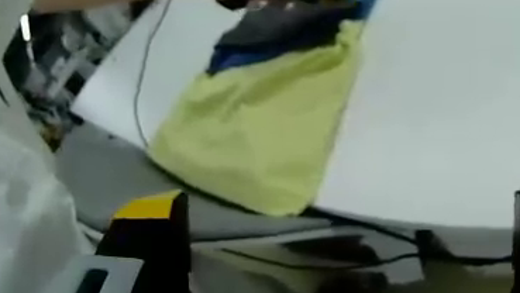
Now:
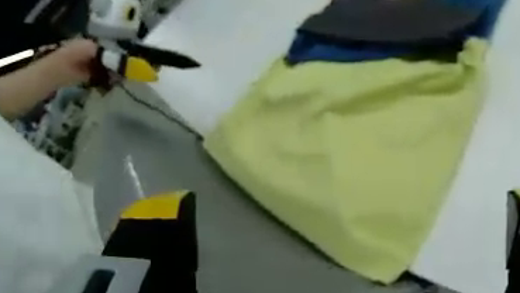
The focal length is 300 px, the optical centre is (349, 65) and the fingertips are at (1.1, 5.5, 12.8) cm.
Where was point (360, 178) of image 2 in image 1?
[267, 143]
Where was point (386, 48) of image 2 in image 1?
[283, 45]
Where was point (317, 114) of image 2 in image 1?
[233, 107]
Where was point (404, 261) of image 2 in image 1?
[305, 197]
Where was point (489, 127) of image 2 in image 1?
[364, 86]
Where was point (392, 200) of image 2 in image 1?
[291, 153]
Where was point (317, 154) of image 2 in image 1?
[236, 135]
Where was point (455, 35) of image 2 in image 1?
[334, 23]
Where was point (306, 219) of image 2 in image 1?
[231, 186]
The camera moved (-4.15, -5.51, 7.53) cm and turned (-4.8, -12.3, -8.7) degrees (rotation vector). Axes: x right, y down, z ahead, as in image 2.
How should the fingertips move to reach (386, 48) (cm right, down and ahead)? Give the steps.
Match in image 1: (283, 45)
Lens distortion: small
Without the rotation = (283, 45) rotated by (4.8, 12.3, 8.7) degrees = (354, 15)
Shift in y = 15 - 48 = -33 px
Pixels from centre = 15 - 65 = -50 px
Depth = (focal length * move down - pixels from centre * move ahead) / shift = (300 * (-5.51) - (-50) * 7.53) / (-33) = (-1653 - (-376.5)) / (-33) = -1276.5 / (-33) = 38.7 cm
Right of the camera = (x - centre x) * depth / focal length = (386 - 349) * 38.7 / 300 = 4.8 cm
Down from the camera = (y - centre y) * depth / focal length = (48 - 65) * 38.7 / 300 = -2.2 cm
From the fingertips = (right, down, depth) - fingertips = (4.8, -2.2, 38.7) - (1.1, 5.5, 12.8) = (3.7, -7.7, 25.9) cm
Between the fingers? no
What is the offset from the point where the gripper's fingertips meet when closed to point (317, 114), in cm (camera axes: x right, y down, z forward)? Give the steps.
Match in image 1: (233, 107)
Lens distortion: small
Without the rotation = (233, 107) rotated by (4.8, 12.3, 8.7) degrees = (300, 68)
Shift in y = 68 - 114 = -46 px
Pixels from centre = 68 - 65 = 3 px
Depth = (focal length * move down - pixels from centre * move ahead) / shift = (300 * (-5.51) - 3 * 7.53) / (-46) = (-1653 - 22.59) / (-46) = -1675.59 / (-46) = 36.4 cm
Right of the camera = (x - centre x) * depth / focal length = (317 - 349) * 36.4 / 300 = -3.9 cm
Down from the camera = (y - centre y) * depth / focal length = (114 - 65) * 36.4 / 300 = 5.9 cm
From the fingertips = (right, down, depth) - fingertips = (-3.9, 5.9, 36.4) - (1.1, 5.5, 12.8) = (-5.0, 0.4, 23.6) cm
Between the fingers? no
